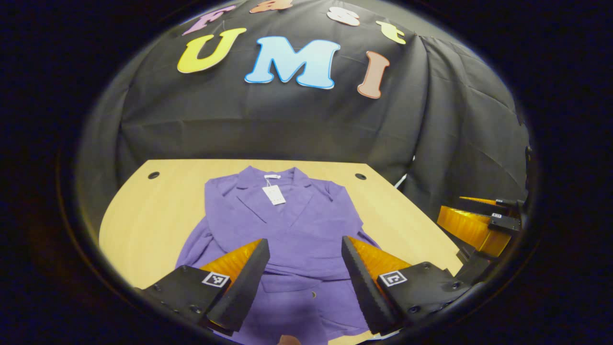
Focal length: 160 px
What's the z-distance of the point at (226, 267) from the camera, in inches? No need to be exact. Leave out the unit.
3

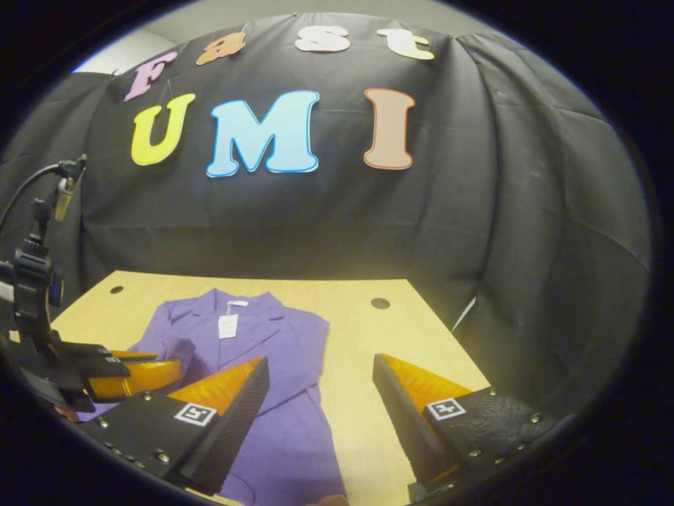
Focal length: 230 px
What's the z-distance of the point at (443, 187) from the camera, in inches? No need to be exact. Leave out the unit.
24

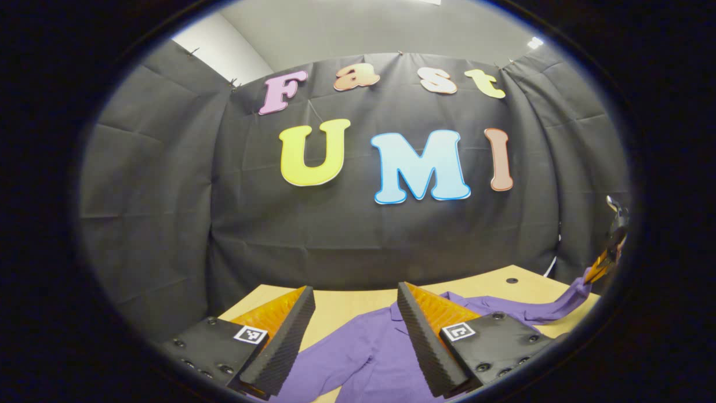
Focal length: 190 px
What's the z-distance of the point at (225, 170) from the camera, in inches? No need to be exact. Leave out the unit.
34

